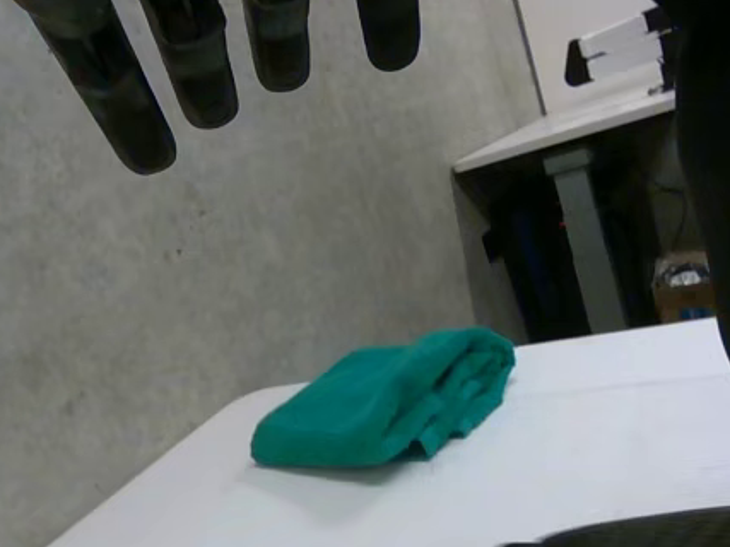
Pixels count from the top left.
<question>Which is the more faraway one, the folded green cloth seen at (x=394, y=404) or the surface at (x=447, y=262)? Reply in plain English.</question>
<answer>Farther: the surface at (x=447, y=262)</answer>
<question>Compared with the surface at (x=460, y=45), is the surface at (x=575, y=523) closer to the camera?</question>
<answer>Yes.</answer>
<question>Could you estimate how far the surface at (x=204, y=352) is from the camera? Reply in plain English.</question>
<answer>I'd say 885 mm.</answer>
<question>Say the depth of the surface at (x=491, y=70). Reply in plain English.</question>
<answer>I'd estimate 2198 mm.</answer>
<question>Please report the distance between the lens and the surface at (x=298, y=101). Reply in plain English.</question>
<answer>Around 1192 mm.</answer>
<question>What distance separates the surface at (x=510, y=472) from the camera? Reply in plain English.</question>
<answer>About 478 mm.</answer>
